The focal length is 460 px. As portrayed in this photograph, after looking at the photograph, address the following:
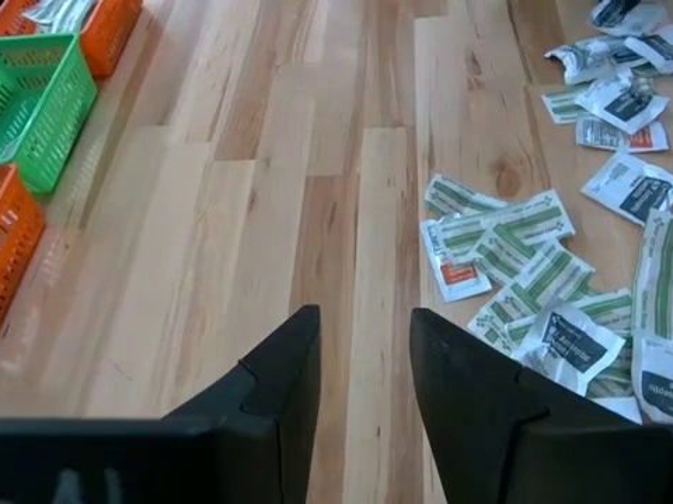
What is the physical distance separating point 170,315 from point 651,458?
1.021 ft

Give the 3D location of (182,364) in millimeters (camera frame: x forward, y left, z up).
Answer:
(295, 101, -74)

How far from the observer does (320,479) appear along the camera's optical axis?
0.823 feet

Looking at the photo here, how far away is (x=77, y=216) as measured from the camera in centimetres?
37.0

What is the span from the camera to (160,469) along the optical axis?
3.4 centimetres

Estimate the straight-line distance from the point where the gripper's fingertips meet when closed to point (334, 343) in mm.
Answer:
185

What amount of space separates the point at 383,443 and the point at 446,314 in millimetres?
88

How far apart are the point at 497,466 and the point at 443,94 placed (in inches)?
14.45

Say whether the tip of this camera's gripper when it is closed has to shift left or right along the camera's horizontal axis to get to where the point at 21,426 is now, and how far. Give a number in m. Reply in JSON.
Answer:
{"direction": "left", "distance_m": 0.033}

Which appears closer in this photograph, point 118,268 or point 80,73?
point 118,268

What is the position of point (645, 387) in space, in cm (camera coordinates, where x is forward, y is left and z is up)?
(24.8, -17.0, -7.4)

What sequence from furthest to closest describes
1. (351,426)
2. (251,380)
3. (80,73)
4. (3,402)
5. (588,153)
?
(80,73) > (588,153) > (3,402) > (351,426) > (251,380)

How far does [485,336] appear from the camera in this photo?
27.7 centimetres

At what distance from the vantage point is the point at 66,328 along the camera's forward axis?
12.57 inches

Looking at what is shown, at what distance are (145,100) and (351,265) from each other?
27.4 cm

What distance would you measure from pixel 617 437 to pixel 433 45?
17.06 inches

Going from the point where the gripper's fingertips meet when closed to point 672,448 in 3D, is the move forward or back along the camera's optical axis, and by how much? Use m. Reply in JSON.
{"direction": "back", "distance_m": 0.072}

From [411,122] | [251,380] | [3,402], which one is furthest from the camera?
[411,122]

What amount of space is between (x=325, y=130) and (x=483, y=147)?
128mm

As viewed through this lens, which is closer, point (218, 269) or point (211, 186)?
point (218, 269)

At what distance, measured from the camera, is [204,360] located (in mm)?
295

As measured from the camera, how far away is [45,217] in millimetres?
373

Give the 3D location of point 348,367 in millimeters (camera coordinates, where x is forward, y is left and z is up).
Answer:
(281, -7, -72)

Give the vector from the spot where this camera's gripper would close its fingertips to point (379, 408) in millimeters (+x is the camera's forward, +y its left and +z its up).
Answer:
(157, -16, -72)

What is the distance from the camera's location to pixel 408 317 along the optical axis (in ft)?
0.96

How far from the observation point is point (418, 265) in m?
0.31

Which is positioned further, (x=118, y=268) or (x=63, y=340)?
(x=118, y=268)
